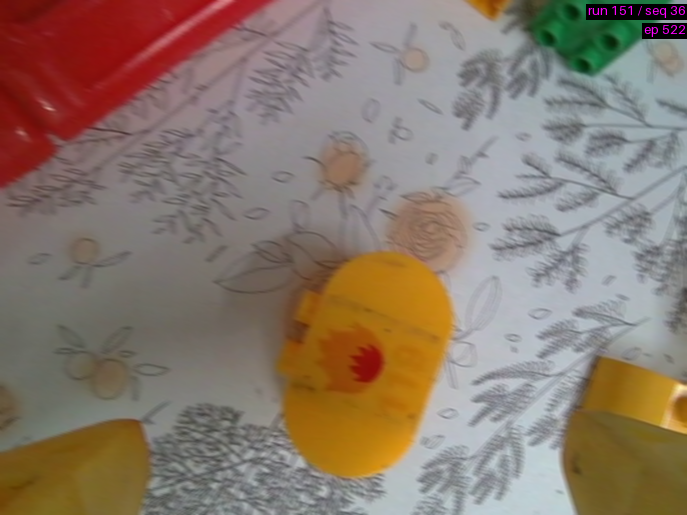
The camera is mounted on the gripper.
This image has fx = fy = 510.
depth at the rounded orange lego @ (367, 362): 0.140 metres.
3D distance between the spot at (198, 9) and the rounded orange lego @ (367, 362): 0.110 metres.
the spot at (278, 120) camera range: 0.177 metres.
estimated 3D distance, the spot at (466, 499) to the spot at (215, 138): 0.149 metres.
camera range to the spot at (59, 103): 0.134 metres.
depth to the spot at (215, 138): 0.174 metres.
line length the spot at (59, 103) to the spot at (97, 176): 0.038 metres.
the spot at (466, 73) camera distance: 0.186 metres.
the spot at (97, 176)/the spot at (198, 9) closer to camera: The spot at (198, 9).
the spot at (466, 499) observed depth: 0.169 metres.
